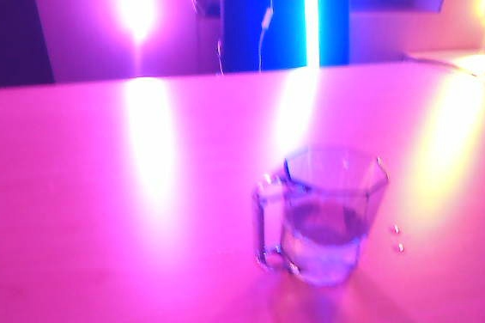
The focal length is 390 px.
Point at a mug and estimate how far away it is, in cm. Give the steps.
Position in the image: (341, 180)
Edges: (291, 272), (334, 147)
Span in pixels = sqrt((334 - 291)^2 + (272 - 147)^2) = 132 px
True span: about 11.4 cm
Depth = focal length * true span / span in pixels = 390 * 11.4 / 132 = 33.7 cm
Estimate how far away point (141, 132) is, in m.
0.62
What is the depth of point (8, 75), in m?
1.45
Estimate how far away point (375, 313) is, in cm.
31.4
